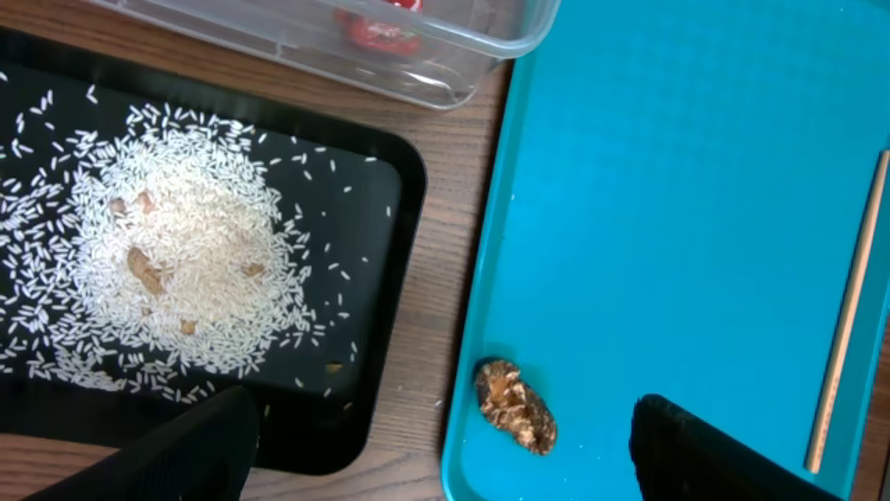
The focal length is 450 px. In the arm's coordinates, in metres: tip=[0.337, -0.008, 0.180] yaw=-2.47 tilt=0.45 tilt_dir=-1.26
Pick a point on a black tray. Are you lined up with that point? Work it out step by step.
Black tray: pixel (313, 433)
Going straight down, the gripper lands at: (395, 297)
Gap right in the image ≈ -0.049 m
Gap up in the image ≈ -0.082 m
Image right, in the arm's axes = (cos(yaw), sin(yaw)) = (cos(-2.47), sin(-2.47)) = (-0.783, -0.622)
Image up, in the arm's axes = (-sin(yaw), cos(yaw)) = (0.622, -0.783)
Move = gap right × image right + gap up × image up = -0.049 × (-0.783, -0.622) + (-0.082) × (0.622, -0.783) = (-0.013, 0.095) m
Goal = tip + move = (0.337, -0.008) + (-0.013, 0.095) = (0.324, 0.087) m
Distance to move = √((-0.013)² + 0.095²) = 0.096 m
Lined up (within 0.02 m)? 0.096 ≥ 0.02, so no
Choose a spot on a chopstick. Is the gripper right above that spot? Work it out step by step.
Chopstick: pixel (848, 306)
Going straight down, the gripper lands at: (395, 297)
Gap right in the image ≈ 0.331 m
Gap up in the image ≈ -0.013 m
Image right, in the arm's axes = (cos(yaw), sin(yaw)) = (cos(-2.47), sin(-2.47)) = (-0.783, -0.622)
Image up, in the arm's axes = (-sin(yaw), cos(yaw)) = (0.622, -0.783)
Move = gap right × image right + gap up × image up = 0.331 × (-0.783, -0.622) + (-0.013) × (0.622, -0.783) = (-0.267, -0.196) m
Goal = tip + move = (0.337, -0.008) + (-0.267, -0.196) = (0.070, -0.204) m
Distance to move = √((-0.267)² + (-0.196)²) = 0.331 m
Lined up (within 0.02 m)? 0.331 ≥ 0.02, so no
